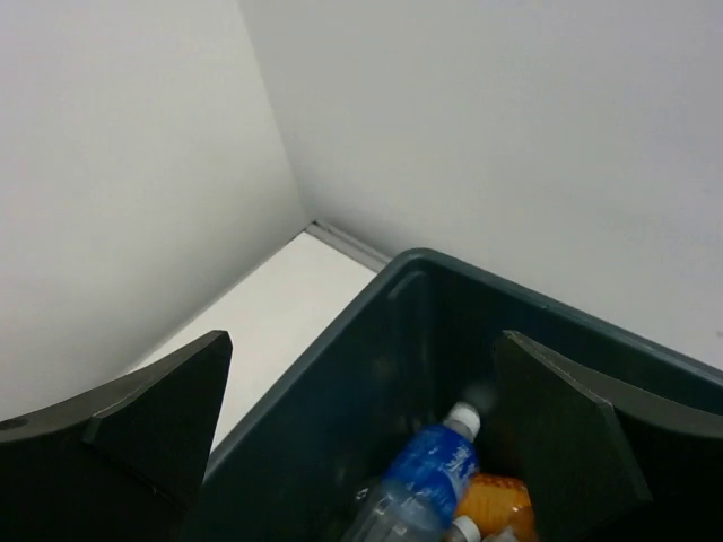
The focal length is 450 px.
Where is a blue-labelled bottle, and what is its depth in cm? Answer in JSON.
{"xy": [415, 499], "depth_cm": 35.8}
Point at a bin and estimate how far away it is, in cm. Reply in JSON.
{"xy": [408, 349], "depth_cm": 37.1}
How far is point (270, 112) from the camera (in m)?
0.84
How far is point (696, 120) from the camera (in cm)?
36.2
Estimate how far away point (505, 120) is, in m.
0.49
